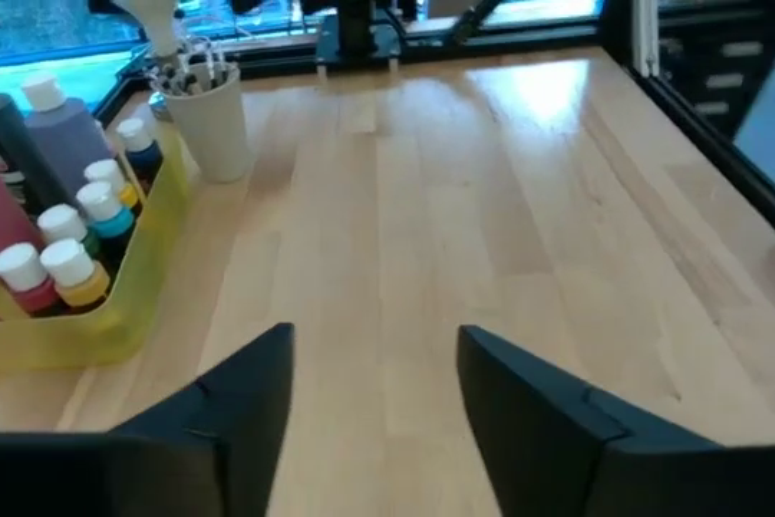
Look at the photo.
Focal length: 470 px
Robot, is the cup at pixel (x=207, y=114) under 200 mm from your finger tips? Yes or no?
No.
